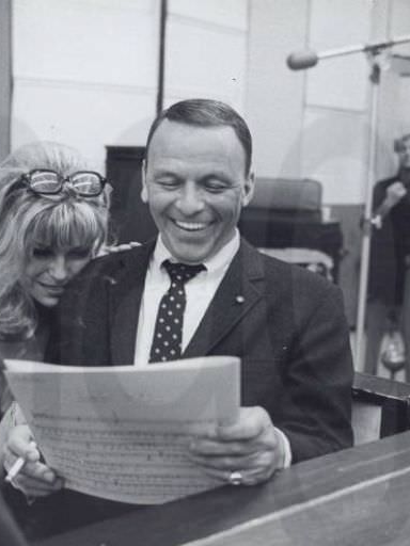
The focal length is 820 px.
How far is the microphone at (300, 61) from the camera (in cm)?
252.5
